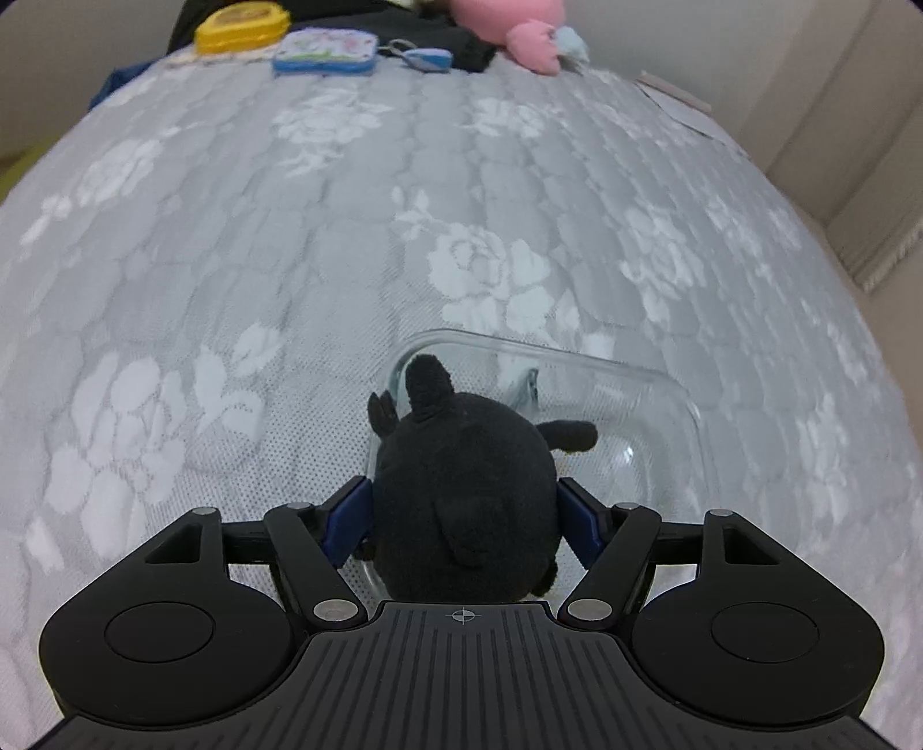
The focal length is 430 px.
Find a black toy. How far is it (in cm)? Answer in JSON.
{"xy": [466, 527], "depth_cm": 11.9}
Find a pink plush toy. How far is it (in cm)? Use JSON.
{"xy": [524, 27], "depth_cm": 62.2}
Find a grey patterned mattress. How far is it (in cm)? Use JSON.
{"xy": [219, 259], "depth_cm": 26.5}
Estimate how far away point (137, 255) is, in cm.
24.7
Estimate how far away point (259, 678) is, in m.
0.042
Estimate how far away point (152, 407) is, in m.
0.199
